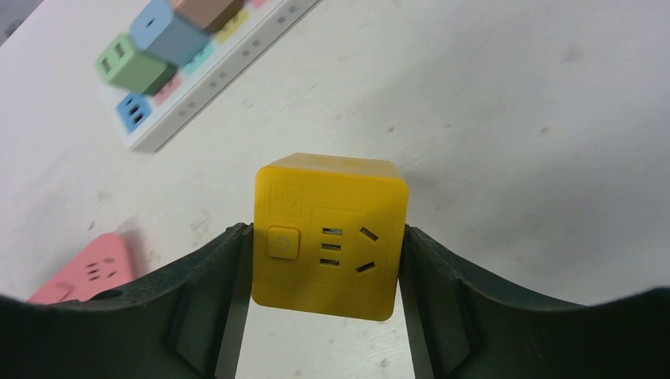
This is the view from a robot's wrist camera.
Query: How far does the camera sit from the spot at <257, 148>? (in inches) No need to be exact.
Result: Somewhere near 12 in.
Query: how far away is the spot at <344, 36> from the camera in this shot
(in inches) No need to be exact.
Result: The depth is 11 in.
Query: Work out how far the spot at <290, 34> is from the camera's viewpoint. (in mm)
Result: Around 302 mm.
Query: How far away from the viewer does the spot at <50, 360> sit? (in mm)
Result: Around 45 mm.
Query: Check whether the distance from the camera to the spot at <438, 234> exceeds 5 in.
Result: yes
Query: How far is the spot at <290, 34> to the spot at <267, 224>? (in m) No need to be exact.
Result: I'd say 0.23 m.
